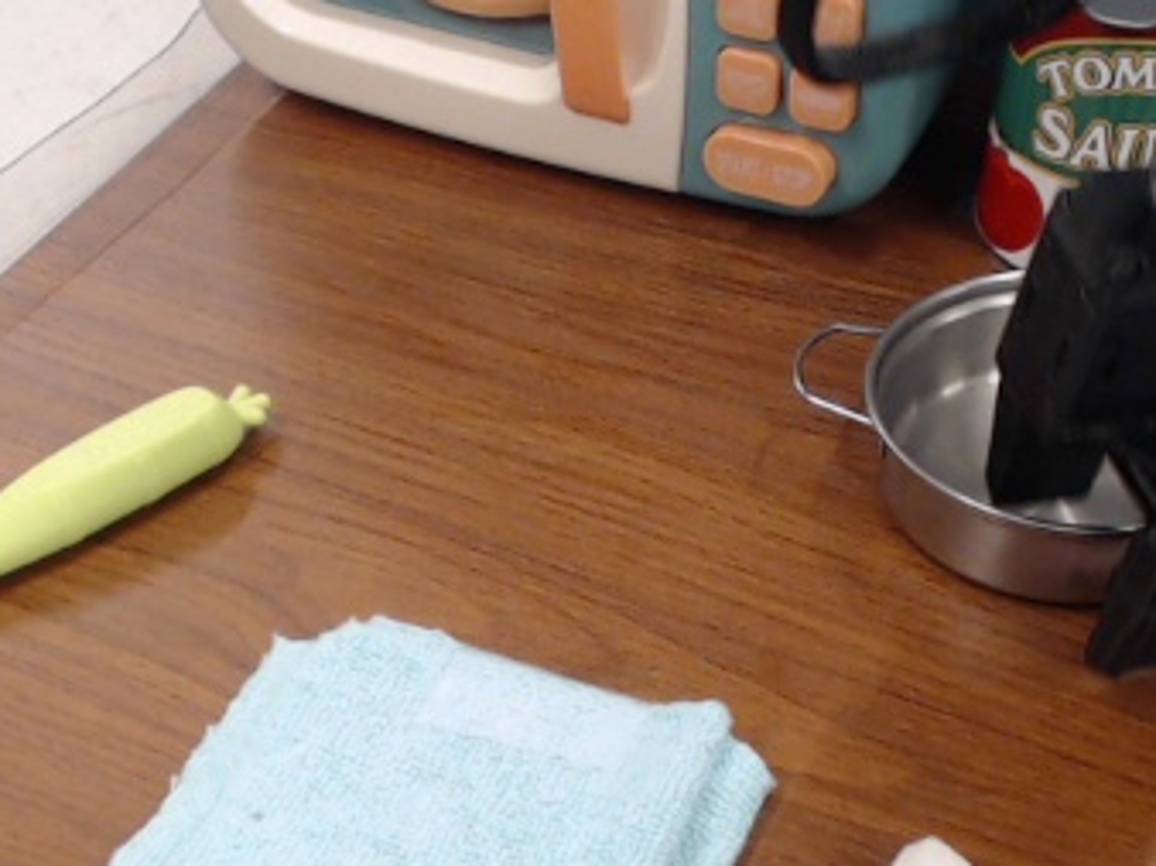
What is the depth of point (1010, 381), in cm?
47.3
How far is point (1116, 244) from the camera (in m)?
0.385
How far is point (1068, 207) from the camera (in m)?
0.398
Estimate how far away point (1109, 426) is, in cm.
41.8
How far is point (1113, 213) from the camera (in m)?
0.390
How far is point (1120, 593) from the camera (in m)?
0.442
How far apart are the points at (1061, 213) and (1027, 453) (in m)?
0.094
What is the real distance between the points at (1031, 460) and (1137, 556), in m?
0.062
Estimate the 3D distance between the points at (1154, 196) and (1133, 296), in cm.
2.2
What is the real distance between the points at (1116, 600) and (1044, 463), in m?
0.058
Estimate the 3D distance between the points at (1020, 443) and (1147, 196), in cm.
9.5
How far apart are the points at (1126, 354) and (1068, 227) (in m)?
0.027
